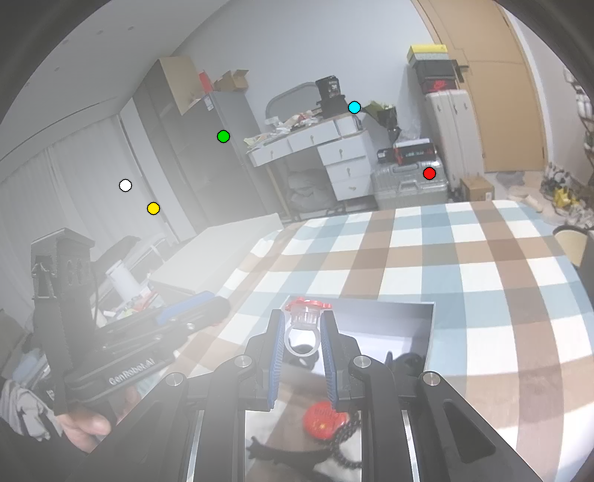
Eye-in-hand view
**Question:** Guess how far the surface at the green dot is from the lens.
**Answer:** Roughly 1.74m.

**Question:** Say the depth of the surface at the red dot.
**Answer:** Roughly 1.13m.

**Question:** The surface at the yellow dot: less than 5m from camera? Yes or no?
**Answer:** Yes.

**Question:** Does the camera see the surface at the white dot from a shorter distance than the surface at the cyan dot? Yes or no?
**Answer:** No.

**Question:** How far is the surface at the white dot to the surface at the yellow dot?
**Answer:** Roughly 0.59m.

